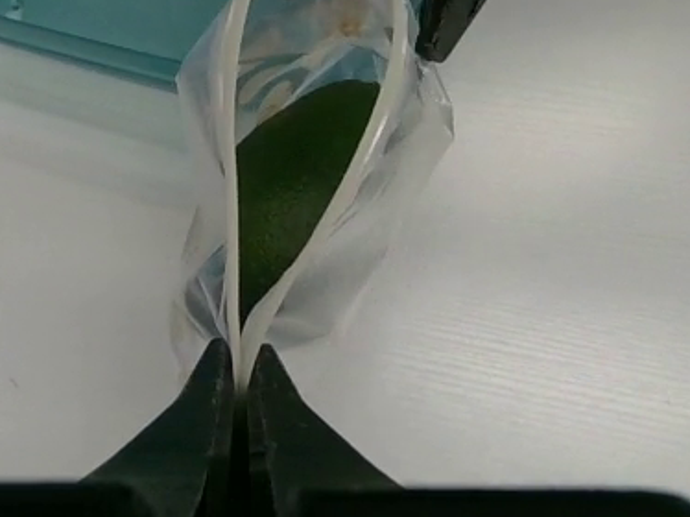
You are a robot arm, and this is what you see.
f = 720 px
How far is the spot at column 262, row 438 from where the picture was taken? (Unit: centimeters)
9.3 centimeters
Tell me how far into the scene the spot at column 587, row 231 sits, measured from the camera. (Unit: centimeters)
43.5 centimeters
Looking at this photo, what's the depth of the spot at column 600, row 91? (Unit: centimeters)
45.6 centimeters
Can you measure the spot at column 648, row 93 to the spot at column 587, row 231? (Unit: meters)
0.094 meters
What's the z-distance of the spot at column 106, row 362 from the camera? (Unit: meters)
0.431 meters
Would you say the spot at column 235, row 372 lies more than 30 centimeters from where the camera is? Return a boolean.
false
